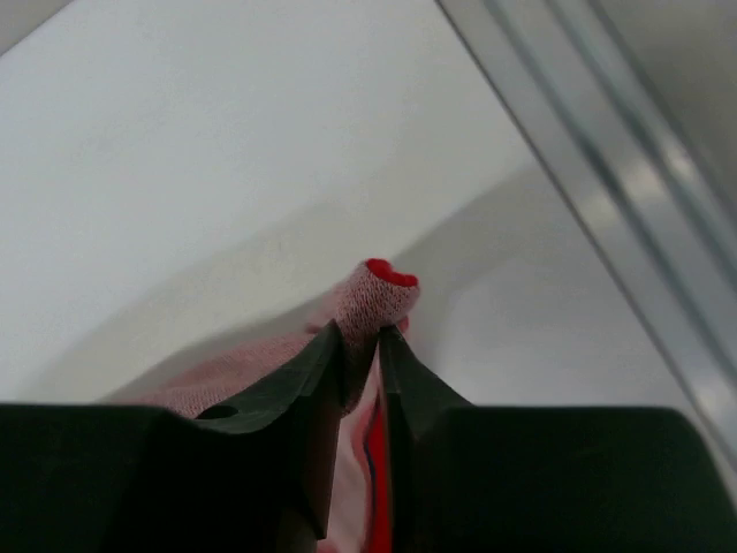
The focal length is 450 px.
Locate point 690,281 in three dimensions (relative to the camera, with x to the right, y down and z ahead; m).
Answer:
(0.181, 0.005, 0.259)

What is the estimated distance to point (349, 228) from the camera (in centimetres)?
28.2

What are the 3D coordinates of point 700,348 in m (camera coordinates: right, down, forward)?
(0.186, 0.044, 0.259)

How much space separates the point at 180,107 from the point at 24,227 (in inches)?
5.58

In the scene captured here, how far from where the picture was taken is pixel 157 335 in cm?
30.0

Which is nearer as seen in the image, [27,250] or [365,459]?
[365,459]

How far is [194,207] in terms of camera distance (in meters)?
0.297

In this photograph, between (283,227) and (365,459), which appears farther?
(283,227)

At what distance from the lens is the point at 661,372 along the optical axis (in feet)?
0.844

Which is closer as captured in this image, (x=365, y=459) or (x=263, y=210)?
(x=365, y=459)

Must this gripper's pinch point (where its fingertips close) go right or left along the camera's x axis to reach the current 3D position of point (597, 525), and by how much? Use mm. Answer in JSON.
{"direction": "right", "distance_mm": 20}

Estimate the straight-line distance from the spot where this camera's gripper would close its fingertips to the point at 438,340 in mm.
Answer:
133

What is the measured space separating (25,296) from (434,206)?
29.1cm

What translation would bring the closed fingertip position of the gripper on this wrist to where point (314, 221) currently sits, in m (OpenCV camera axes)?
(-0.034, -0.051, 0.136)

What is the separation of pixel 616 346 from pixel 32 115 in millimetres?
416

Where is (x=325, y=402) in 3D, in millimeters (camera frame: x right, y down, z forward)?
(-11, 28, 97)

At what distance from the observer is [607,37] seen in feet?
0.880

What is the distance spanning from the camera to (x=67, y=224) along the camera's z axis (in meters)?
0.311

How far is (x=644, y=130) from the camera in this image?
268 mm

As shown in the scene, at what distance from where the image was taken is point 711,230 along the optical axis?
10.30 inches

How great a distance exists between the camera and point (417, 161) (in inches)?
10.95

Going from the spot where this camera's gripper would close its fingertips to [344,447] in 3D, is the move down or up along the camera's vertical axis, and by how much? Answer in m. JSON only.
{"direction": "down", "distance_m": 0.066}

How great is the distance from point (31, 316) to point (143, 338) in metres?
0.088

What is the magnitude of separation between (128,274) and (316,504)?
10.74 inches

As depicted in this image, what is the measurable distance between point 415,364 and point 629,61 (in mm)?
263
